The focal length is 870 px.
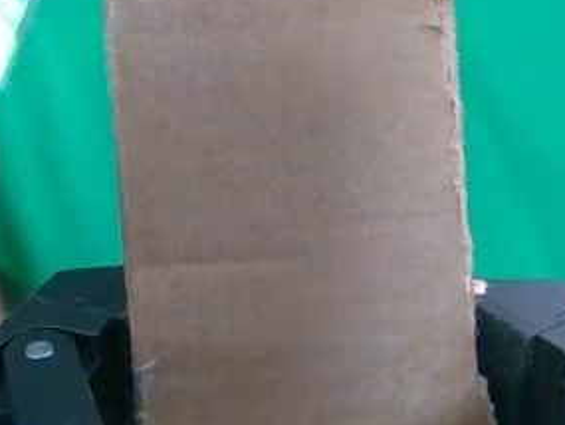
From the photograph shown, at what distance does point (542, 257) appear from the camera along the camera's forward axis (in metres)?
0.511

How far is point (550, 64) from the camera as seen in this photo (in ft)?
1.719

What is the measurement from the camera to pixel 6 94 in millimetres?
463

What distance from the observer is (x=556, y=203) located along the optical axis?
1.693 feet
